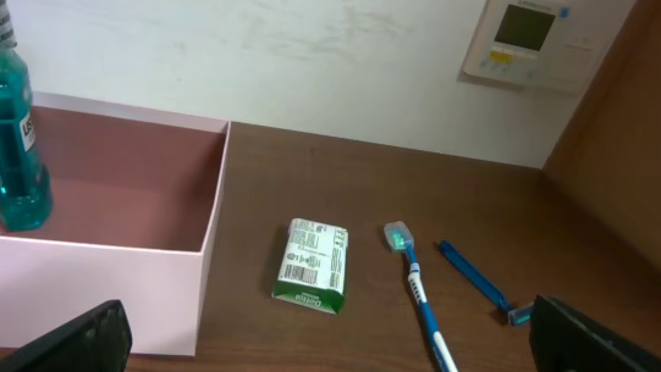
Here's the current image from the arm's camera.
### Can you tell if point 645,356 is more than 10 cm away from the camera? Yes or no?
No.

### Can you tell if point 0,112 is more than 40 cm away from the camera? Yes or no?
No.

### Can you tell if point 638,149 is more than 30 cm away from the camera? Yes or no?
Yes.

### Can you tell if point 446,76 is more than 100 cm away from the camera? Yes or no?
No.

